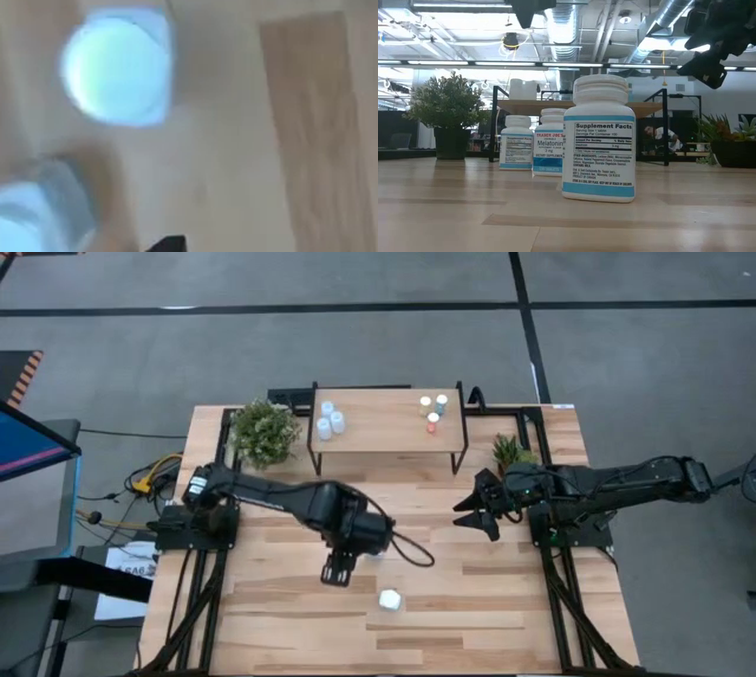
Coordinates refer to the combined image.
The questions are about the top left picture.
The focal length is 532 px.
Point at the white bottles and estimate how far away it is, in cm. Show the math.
Position in the image: (115, 68)
Edges: (61, 66), (174, 66)
Apparent span = 174 − 61 = 113 px
Physical span ≈ 4.1 cm
Distance from the camera = focal length × physical span ÷ apparent span = 532 × 4.1 ÷ 113 = 19.3 cm
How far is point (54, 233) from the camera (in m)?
0.226
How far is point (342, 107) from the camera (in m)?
0.283
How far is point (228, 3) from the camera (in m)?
0.269
